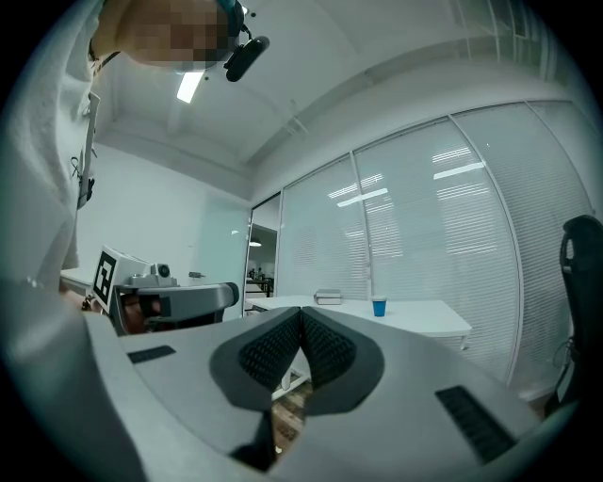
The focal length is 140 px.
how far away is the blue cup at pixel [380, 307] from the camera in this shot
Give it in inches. The blue cup at pixel [380, 307] sits about 21.8 inches away.
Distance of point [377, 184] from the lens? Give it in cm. Depth: 114.6 centimeters.
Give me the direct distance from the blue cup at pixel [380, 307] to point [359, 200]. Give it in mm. Estimated: 948 millimeters.
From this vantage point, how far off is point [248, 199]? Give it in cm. That's 263.4 centimeters.
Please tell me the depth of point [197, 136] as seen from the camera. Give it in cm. It's roughly 208.7 centimeters from the lens.
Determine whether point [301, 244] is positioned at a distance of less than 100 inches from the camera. yes
